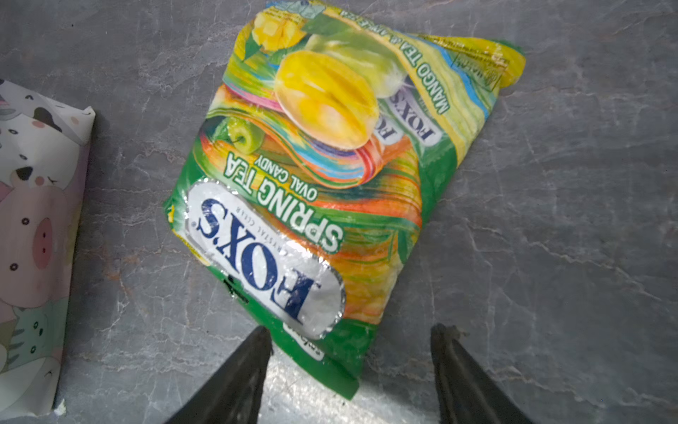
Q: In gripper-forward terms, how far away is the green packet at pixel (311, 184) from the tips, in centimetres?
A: 3.0
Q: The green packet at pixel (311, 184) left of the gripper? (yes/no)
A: yes
